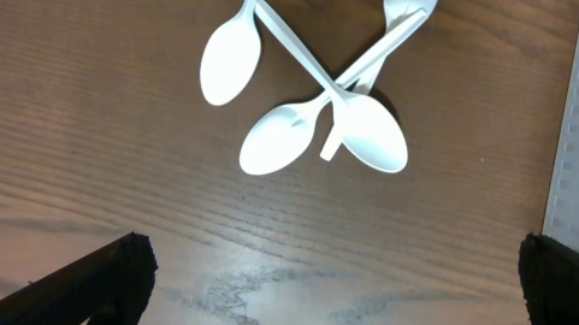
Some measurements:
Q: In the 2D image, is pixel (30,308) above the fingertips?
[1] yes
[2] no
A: 2
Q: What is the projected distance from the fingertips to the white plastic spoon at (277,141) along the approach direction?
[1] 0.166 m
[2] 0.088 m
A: 1
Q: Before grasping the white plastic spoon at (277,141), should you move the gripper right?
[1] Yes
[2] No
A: 2
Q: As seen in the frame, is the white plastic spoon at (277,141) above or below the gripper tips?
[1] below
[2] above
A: 2
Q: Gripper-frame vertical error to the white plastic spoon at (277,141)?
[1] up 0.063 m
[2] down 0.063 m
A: 2
